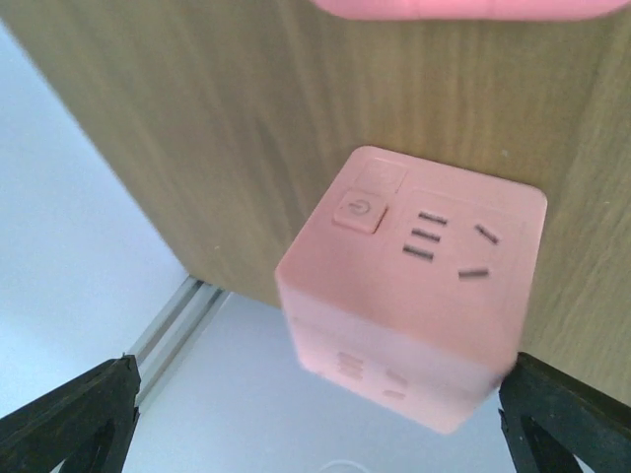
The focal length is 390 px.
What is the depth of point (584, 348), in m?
0.154
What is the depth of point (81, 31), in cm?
15.1
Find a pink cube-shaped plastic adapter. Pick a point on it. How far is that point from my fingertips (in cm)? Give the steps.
Where the fingertips would meet: pixel (317, 379), depth ≈ 9.5 cm
Pink cube-shaped plastic adapter: pixel (404, 278), depth ≈ 9.3 cm
Forward = object depth − fingertip depth = 9.3 − 9.5 = -0.2 cm
Right of the fingertips ≈ 2.1 cm
Down from the fingertips ≈ -2.5 cm
Total distance = √(forward² + right² + down²) = √((-0.2)² + 2.1² + (-2.5)²) = 3.3 cm
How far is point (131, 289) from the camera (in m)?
0.299
